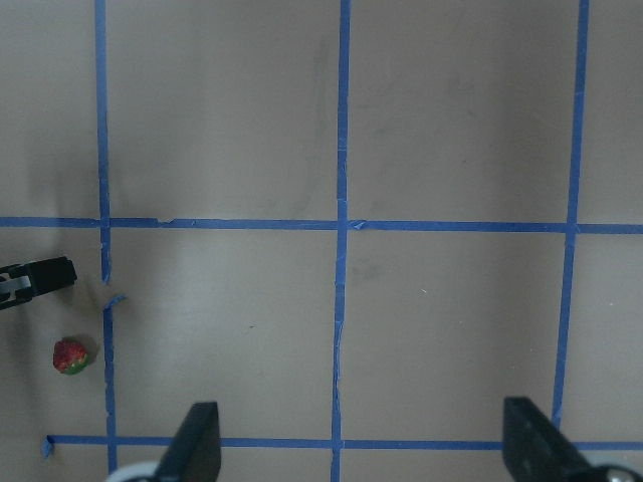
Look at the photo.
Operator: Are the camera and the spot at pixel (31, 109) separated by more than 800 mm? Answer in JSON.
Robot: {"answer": false}
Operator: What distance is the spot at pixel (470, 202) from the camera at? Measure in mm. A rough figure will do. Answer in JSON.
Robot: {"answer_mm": 479}
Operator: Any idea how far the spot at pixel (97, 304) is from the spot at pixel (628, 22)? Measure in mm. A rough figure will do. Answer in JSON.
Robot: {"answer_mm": 611}
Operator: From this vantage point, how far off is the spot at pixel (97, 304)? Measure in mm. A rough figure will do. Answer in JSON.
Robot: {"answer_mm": 490}
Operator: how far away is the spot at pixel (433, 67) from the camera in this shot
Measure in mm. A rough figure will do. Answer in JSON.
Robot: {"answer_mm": 465}
